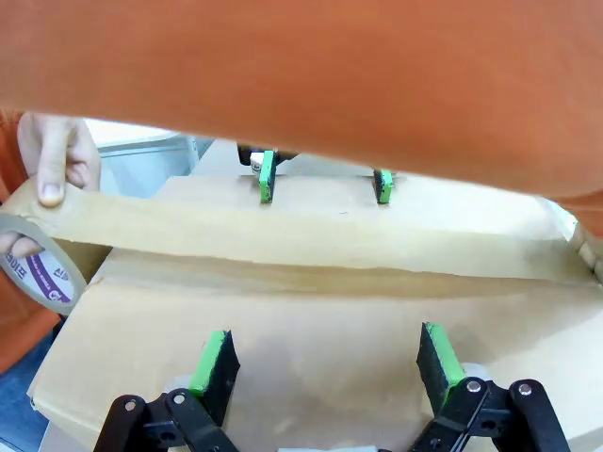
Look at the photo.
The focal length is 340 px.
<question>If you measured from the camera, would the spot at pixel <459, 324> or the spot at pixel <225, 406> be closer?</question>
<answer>spot at pixel <225, 406></answer>
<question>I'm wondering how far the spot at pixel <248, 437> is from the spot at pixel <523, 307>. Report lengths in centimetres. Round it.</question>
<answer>15</answer>
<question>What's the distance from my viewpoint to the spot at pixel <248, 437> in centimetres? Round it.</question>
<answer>11</answer>
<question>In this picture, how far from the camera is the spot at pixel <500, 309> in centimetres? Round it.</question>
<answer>16</answer>
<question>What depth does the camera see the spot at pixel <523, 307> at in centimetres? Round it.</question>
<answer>15</answer>
